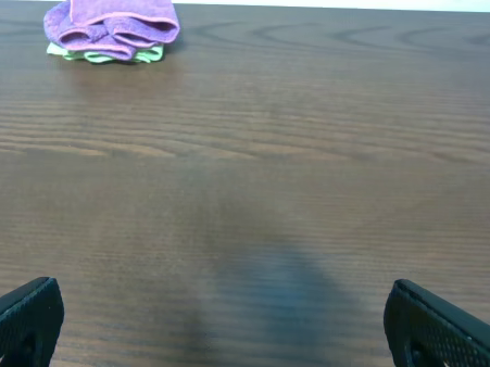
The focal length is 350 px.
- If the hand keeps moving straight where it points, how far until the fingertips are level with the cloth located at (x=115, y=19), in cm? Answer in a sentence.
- The fingertips would draw level with the cloth located at (x=115, y=19) after a forward move of 35.6 centimeters.
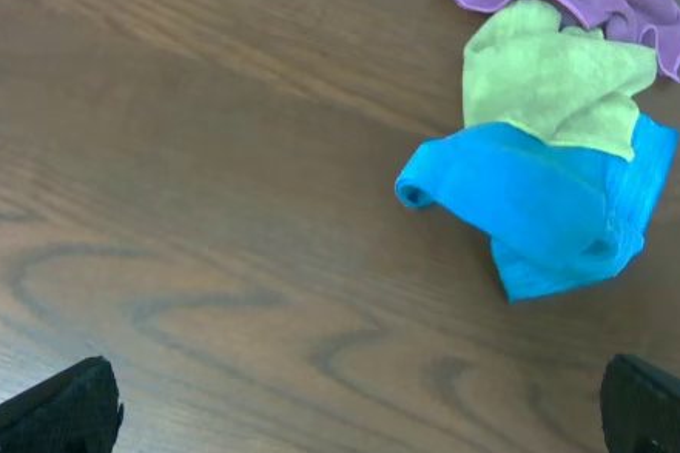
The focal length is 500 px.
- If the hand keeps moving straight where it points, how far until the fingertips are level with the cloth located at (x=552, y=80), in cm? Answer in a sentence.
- The fingertips would draw level with the cloth located at (x=552, y=80) after a forward move of 38.8 centimeters.
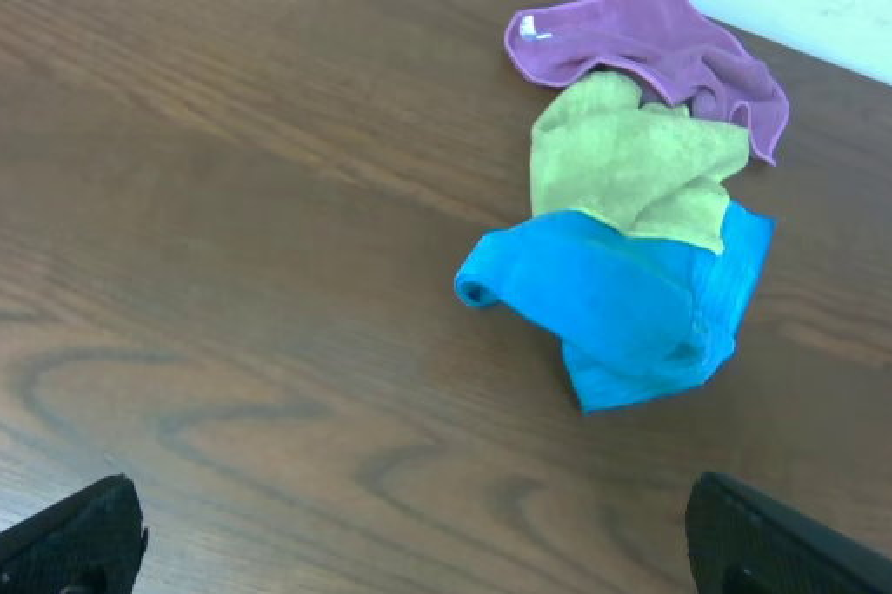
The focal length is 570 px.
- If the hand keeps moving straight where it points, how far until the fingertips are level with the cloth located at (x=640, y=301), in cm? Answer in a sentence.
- The fingertips would draw level with the cloth located at (x=640, y=301) after a forward move of 31.1 centimeters.
